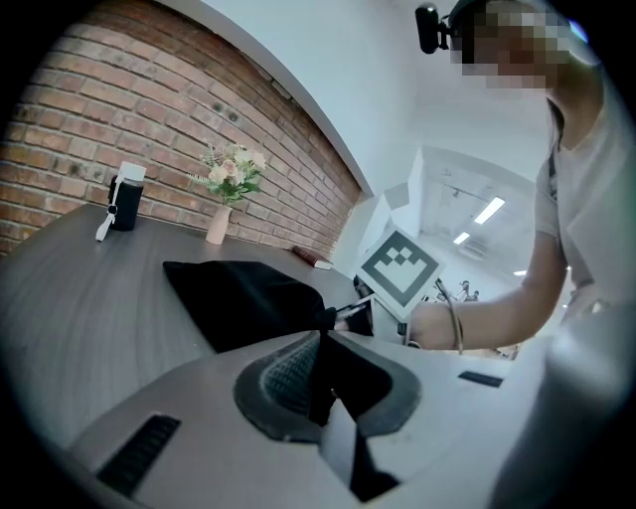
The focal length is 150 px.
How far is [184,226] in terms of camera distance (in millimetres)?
440

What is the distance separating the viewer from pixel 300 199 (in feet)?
2.691

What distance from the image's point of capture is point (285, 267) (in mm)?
570

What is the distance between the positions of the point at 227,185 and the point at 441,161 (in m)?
1.847

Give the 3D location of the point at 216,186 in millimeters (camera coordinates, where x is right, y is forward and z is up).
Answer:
(-271, 325, 179)

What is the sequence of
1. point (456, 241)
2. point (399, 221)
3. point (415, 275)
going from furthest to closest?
point (456, 241)
point (399, 221)
point (415, 275)

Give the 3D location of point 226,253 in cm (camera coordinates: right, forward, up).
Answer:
(-29.5, 42.5, 0.6)

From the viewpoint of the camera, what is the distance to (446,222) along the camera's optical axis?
143.57 inches

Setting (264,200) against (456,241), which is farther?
(456,241)

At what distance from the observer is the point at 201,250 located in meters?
0.356

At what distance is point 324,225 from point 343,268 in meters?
0.421

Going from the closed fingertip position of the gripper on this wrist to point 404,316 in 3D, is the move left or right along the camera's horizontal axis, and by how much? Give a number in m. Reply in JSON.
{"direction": "right", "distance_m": 0.058}

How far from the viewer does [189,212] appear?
439 mm

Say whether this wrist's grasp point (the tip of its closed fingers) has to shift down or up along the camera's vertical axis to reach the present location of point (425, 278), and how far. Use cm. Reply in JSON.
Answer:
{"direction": "up", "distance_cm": 3.4}

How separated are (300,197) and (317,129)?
39.5 centimetres

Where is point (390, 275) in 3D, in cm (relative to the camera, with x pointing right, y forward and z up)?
(5.9, 11.9, -1.8)

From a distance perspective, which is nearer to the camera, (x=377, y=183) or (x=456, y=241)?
(x=377, y=183)

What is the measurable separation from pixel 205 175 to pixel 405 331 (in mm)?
688

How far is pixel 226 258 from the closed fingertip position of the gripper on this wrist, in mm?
391

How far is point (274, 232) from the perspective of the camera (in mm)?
782

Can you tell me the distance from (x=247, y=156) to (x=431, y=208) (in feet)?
15.225

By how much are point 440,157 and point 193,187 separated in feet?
6.306

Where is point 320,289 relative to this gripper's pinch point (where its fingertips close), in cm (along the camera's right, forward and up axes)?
(-0.7, 40.0, -6.8)

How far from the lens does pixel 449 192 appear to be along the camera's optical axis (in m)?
2.486

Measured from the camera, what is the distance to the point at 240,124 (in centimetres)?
42.8

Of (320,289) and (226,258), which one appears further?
(320,289)

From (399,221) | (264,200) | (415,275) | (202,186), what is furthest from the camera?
(399,221)
